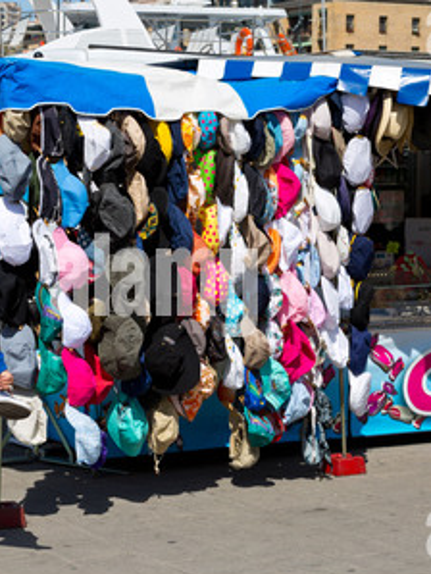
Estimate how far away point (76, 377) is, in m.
7.051
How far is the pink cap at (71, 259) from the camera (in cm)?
691.4
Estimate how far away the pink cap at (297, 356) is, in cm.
786.7
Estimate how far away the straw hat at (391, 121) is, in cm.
809.4
